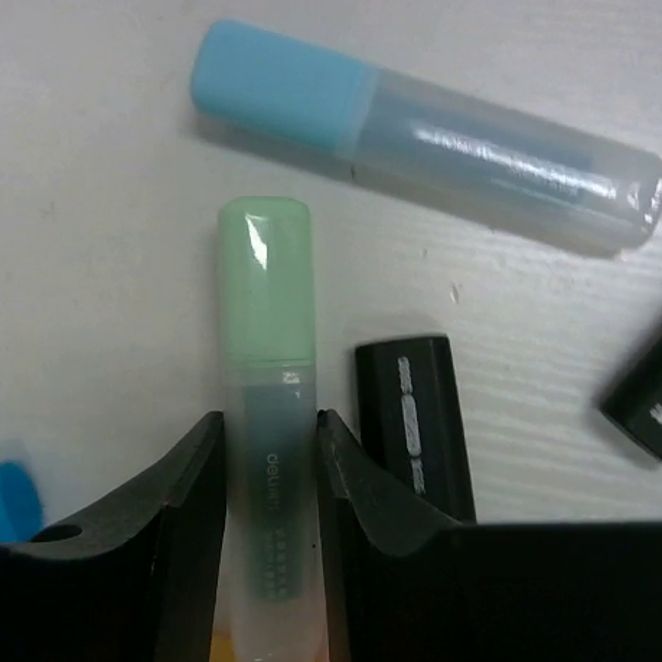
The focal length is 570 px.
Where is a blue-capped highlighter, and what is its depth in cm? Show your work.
Pixel: (587, 186)
Opposite edges: (196, 63), (660, 212)
Apparent span = √((660 - 196)² + (212 - 63)²) = 487 px
Actual span ≈ 11.7 cm
Depth = focal length × actual span / apparent span = 570 × 11.7 / 487 = 13.7 cm
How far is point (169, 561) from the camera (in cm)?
7.4
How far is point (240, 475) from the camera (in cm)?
13.8
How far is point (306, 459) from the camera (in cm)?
13.8
